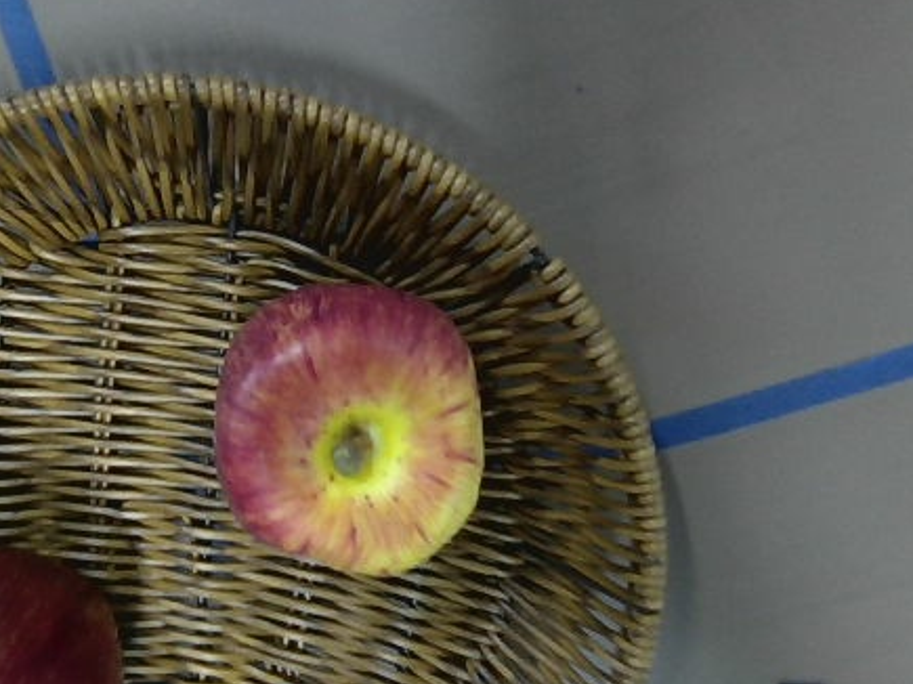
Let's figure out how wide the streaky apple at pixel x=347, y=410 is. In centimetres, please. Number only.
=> 5.9
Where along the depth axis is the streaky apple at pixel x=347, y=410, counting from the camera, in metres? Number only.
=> 0.211
